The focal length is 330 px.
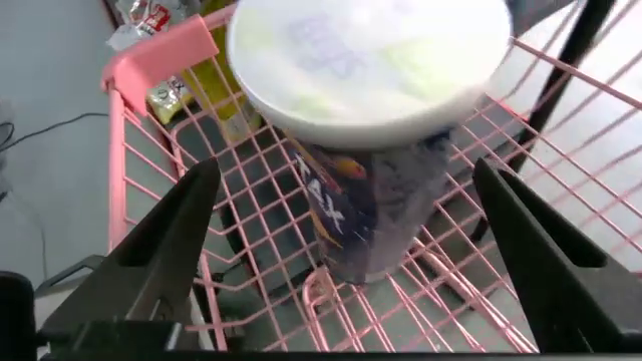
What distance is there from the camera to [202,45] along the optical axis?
0.24m

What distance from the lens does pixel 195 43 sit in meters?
0.23

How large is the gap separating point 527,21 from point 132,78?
1.725 feet

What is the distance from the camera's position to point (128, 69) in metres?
0.22

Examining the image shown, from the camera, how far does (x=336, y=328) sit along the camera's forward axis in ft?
2.34

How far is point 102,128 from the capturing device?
1.27 meters

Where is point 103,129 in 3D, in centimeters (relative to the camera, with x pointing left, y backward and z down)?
(83.7, -127.1, -20.0)

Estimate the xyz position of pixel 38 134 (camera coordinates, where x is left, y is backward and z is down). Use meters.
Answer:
(1.112, -1.295, -0.185)

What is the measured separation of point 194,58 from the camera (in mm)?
241

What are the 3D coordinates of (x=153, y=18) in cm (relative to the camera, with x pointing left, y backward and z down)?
(28.2, -55.8, -27.9)

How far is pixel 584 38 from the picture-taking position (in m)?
0.36

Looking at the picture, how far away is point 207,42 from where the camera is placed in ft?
0.79

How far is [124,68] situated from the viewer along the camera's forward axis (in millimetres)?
218
